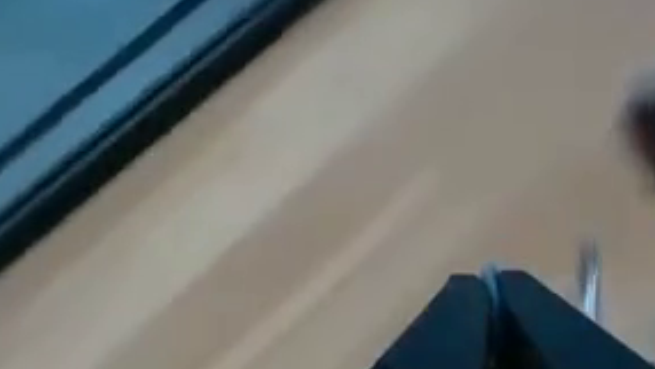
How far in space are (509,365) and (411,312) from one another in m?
0.263

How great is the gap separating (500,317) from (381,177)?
28.8 centimetres

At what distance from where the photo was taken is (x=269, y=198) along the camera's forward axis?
39.9 centimetres

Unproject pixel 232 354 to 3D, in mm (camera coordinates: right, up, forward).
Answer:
(-44, -80, 356)

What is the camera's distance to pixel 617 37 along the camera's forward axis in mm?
374

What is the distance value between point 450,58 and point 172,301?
0.196 meters

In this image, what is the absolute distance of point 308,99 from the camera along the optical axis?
0.428 metres

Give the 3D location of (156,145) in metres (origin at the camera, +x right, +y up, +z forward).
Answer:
(-0.100, 0.023, 0.454)

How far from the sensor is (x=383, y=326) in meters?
0.335

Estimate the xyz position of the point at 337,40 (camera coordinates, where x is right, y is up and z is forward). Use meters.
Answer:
(0.007, 0.086, 0.446)

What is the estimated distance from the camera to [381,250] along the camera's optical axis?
357mm

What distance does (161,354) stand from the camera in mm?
371

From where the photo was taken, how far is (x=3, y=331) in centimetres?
41.7

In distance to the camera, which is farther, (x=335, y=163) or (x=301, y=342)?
(x=335, y=163)

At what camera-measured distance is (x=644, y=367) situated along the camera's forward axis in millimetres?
71

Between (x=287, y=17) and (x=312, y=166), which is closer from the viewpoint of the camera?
(x=312, y=166)

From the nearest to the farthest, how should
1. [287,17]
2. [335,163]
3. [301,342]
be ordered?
1. [301,342]
2. [335,163]
3. [287,17]

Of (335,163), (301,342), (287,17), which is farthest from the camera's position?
(287,17)

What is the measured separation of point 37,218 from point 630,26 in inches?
13.79

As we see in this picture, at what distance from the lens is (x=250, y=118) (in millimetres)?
437

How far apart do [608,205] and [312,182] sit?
151 mm

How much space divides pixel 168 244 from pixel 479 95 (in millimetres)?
184
